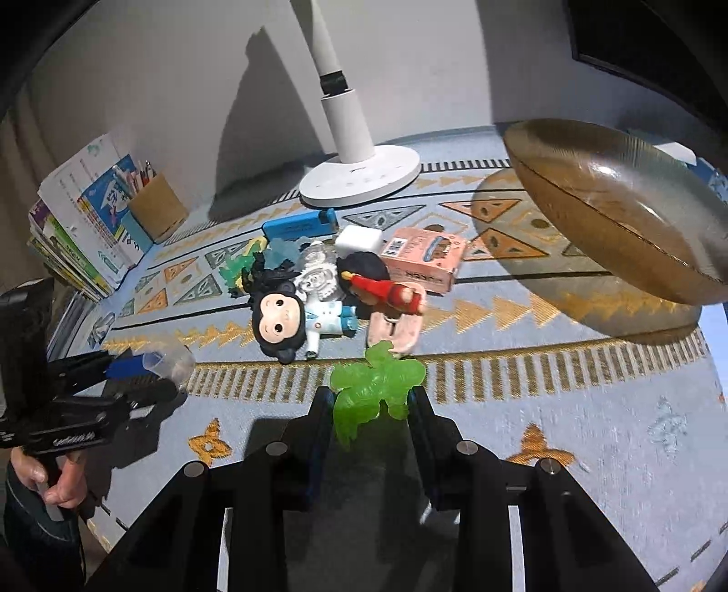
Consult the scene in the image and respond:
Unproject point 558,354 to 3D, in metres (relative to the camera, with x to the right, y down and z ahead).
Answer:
(0.112, 0.018, 0.136)

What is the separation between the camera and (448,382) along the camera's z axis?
147mm

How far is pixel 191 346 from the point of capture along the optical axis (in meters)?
0.221

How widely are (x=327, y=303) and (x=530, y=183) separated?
0.158 meters

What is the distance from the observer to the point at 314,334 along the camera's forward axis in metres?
0.172

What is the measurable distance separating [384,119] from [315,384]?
1.234 ft

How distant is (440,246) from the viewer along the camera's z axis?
18.4 centimetres

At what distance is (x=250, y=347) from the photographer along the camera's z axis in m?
0.200

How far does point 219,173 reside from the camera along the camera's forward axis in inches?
16.25

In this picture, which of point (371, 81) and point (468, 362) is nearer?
point (468, 362)

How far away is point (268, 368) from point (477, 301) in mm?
148

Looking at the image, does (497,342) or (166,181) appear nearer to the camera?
(497,342)

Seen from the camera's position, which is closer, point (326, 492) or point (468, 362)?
point (326, 492)

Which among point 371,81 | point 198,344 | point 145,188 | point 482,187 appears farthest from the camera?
point 145,188

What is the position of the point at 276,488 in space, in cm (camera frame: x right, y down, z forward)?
(-2.5, 4.6, 6.5)

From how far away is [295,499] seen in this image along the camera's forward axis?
0.065 metres

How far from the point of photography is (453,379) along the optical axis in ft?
0.484

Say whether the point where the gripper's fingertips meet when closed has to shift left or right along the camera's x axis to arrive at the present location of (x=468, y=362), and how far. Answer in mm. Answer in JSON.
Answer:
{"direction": "right", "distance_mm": 56}

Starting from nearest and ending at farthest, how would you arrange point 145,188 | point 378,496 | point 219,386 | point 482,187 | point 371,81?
1. point 378,496
2. point 219,386
3. point 482,187
4. point 371,81
5. point 145,188

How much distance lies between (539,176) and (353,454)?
0.191 m

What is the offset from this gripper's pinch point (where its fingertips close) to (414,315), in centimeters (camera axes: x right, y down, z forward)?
(2.7, -4.1, 3.5)

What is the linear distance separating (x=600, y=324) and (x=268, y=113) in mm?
485

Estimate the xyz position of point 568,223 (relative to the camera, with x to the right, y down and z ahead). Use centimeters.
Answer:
(12.2, -6.0, 13.0)

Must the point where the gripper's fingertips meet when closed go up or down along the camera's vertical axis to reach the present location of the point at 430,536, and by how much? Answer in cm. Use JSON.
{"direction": "down", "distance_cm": 6.4}

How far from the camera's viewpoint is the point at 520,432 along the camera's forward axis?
0.119m

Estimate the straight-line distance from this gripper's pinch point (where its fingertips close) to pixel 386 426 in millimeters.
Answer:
24

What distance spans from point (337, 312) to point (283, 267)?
0.058m
